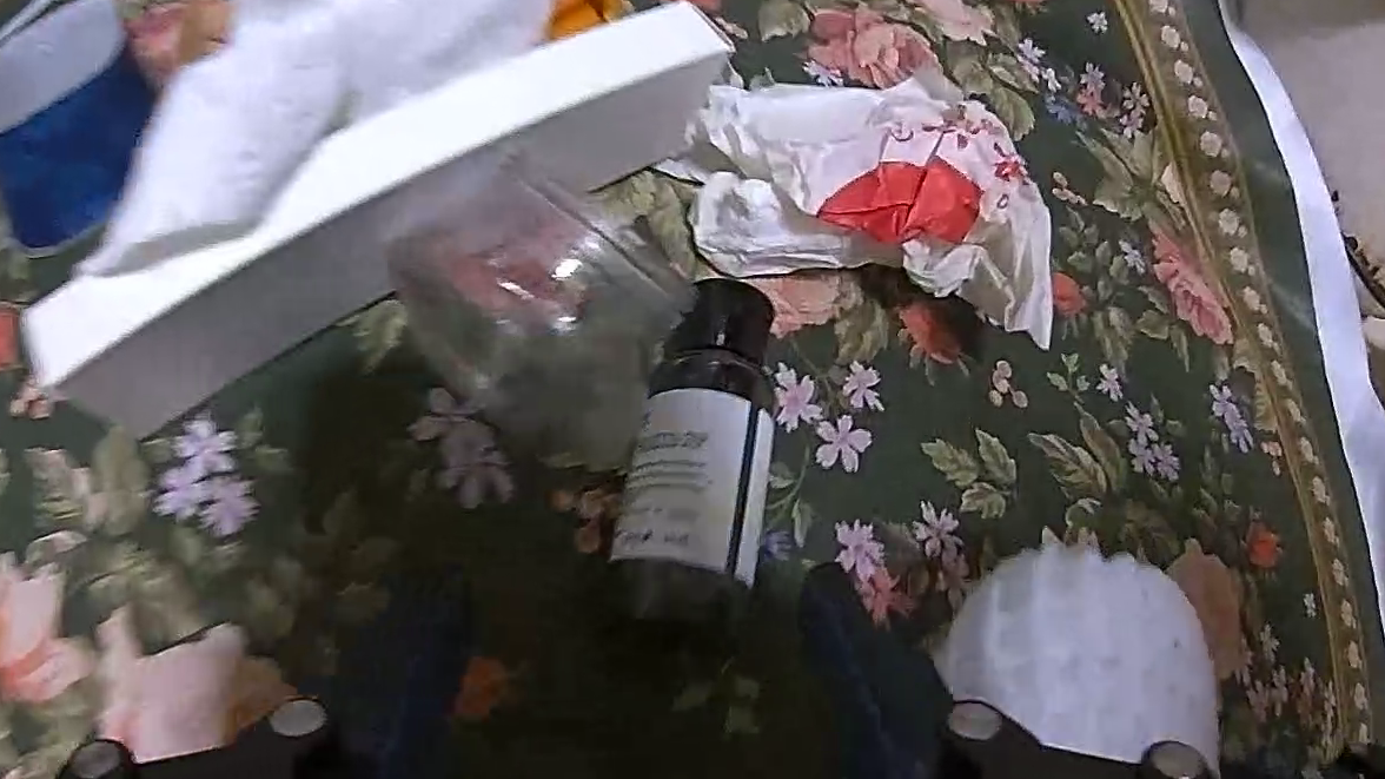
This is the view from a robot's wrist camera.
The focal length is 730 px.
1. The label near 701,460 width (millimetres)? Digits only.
24
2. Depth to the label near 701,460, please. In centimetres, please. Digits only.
13
